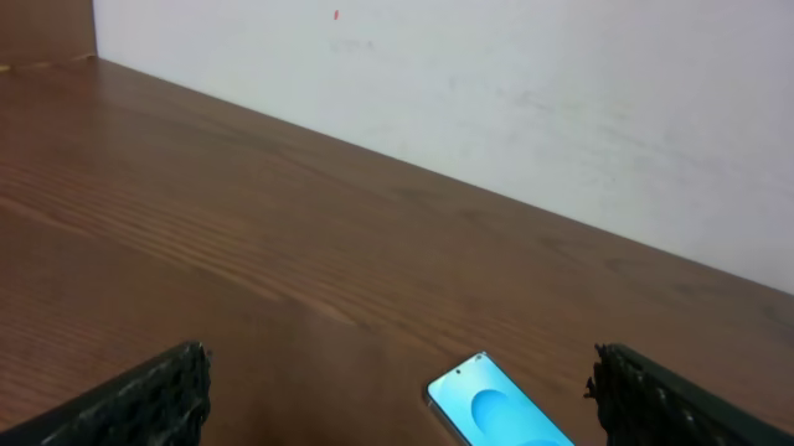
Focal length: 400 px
Operator: left/right + up/down from the tool axis to the phone
A. 5.7 cm right; 16.7 cm down B. 5.7 cm left; 16.7 cm up C. 5.7 cm right; 16.7 cm up D. 5.7 cm left; 16.7 cm down
Robot: A
Operator: Please estimate how far the phone lies ahead of the gripper tips along its pointing axis.
A. 12.9 cm B. 2.4 cm C. 4.2 cm D. 7.4 cm
Robot: A
